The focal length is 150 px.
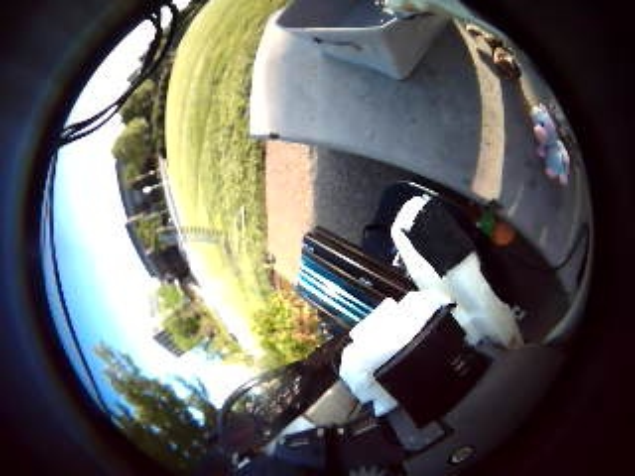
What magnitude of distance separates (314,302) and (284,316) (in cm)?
165.5

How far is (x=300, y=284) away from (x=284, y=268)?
1543 millimetres

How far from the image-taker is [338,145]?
336 millimetres

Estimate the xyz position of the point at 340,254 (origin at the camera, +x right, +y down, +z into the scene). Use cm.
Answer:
(3.7, 3.2, 23.4)

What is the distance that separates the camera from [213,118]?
1483mm

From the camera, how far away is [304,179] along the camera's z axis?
1.086 meters

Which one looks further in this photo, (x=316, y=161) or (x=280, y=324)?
(x=280, y=324)

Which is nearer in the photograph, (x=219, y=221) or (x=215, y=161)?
(x=215, y=161)

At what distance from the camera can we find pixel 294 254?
5.075ft

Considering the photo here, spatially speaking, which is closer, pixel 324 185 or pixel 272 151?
pixel 324 185

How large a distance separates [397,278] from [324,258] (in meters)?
0.122

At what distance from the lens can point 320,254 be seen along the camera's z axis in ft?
0.842

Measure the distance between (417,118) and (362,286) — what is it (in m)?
0.335

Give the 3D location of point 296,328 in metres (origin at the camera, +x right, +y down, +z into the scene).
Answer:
(-0.234, 1.095, 1.578)

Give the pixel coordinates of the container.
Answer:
[378,30]

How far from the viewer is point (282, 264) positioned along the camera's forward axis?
1.782 m

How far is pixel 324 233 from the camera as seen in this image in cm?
26.5

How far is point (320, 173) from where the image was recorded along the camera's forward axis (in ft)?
3.242
